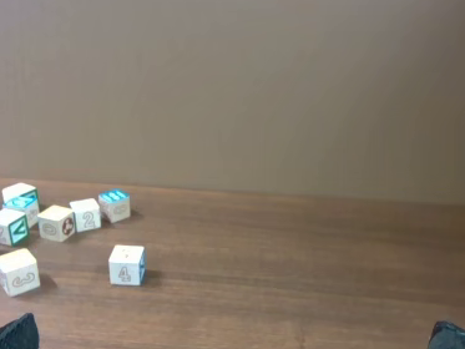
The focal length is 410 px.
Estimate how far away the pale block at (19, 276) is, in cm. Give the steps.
Physical span ~ 4.1 cm
Endpoints: (11, 252), (25, 292)
Apparent span = sqrt((25 - 11)**2 + (292 - 252)**2) = 42 px
Distance = focal length * physical span / apparent span = 410 * 4.1 / 42 = 40.0 cm
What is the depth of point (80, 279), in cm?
41.5
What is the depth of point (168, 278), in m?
0.43
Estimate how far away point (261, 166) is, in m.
0.63
